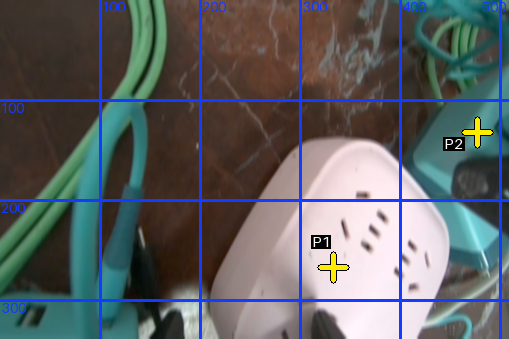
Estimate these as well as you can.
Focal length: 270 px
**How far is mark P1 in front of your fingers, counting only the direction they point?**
1.1 centimetres.

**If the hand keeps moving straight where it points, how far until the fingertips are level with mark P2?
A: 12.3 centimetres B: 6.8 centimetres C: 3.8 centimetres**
C

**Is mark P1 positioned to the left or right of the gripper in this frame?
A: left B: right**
B

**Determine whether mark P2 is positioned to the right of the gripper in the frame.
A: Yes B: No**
A

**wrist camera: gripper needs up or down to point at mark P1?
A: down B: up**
B

